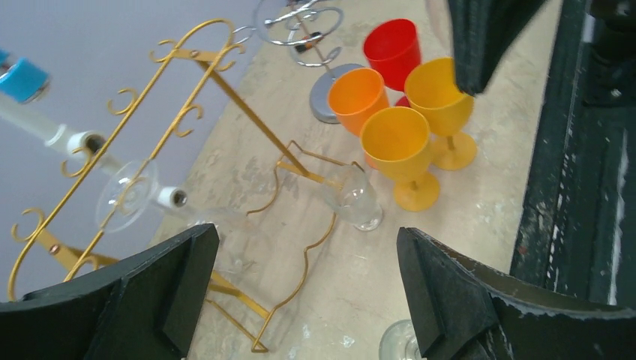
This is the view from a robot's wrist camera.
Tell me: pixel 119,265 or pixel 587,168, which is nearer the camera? That's pixel 119,265.
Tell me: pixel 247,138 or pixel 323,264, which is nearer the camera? That's pixel 323,264.
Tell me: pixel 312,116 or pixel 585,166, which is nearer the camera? That's pixel 585,166.
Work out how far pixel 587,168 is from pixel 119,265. The distance is about 54.2 cm.
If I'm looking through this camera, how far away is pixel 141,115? Roughly 68.1 cm.
